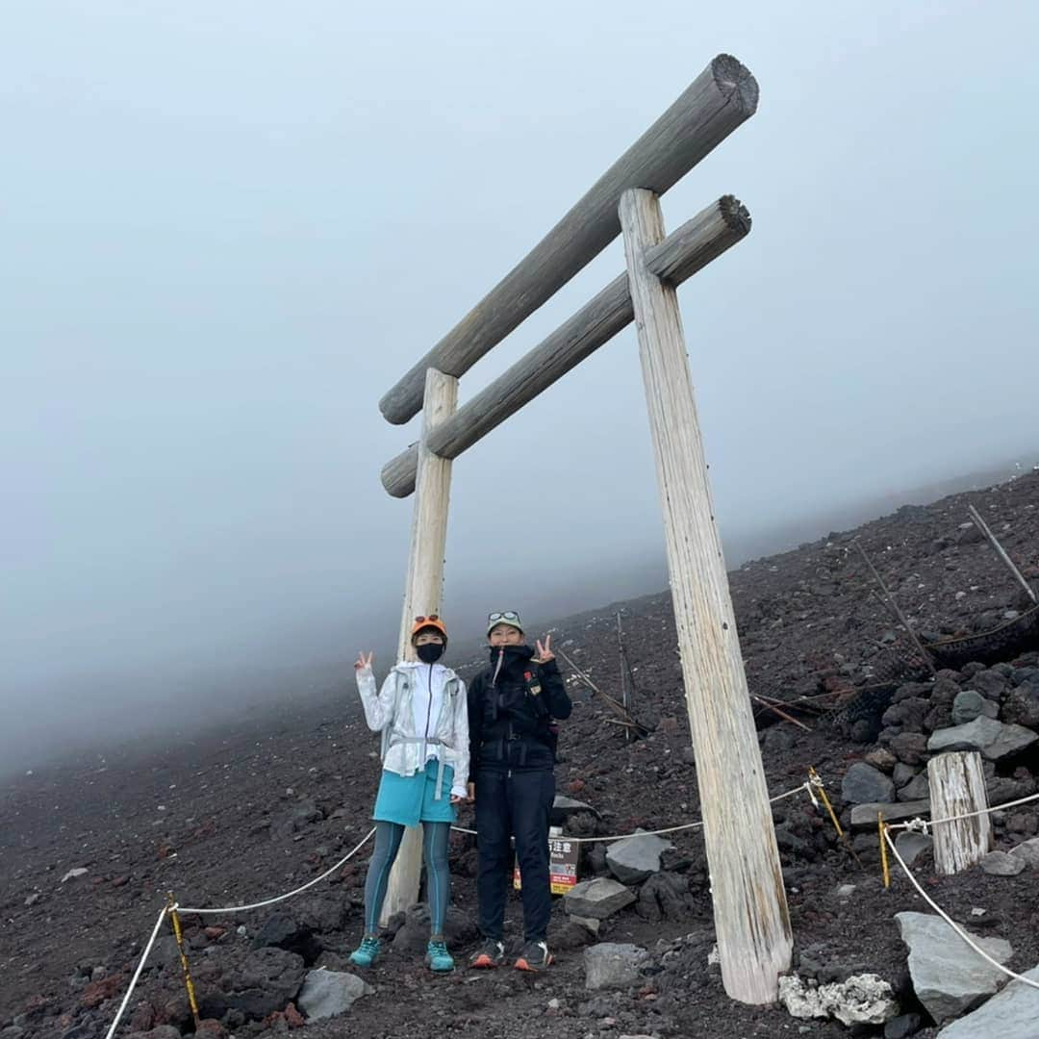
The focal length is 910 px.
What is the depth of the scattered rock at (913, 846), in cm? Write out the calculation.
Edge pixels: (895, 846), (932, 846)
Real size ≈ 18.7 cm
Size in pixels = 932 - 895 = 37 px
Distance = focal length × real size / size in pixels = 910 × 18.7 / 37 = 459.9 cm
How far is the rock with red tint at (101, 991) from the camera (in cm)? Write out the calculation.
Edge pixels: (82, 1003), (125, 980)
Real size ≈ 26.8 cm
Size in pixels = √((125 - 82)² + (1003 - 980)²) = 49 px
Distance = focal length × real size / size in pixels = 910 × 26.8 / 49 = 497.7 cm
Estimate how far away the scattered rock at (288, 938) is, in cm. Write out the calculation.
Edge pixels: (258, 929), (322, 951)
Real size ≈ 35.6 cm
Size in pixels = √((322 - 258)² + (951 - 929)²) = 68 px
Distance = focal length × real size / size in pixels = 910 × 35.6 / 68 = 476.4 cm
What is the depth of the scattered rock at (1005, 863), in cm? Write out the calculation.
Edge pixels: (982, 859), (1023, 870)
Real size ≈ 19.2 cm
Size in pixels = √((1023 - 982)² + (870 - 859)²) = 42 px
Distance = focal length × real size / size in pixels = 910 × 19.2 / 42 = 416.0 cm
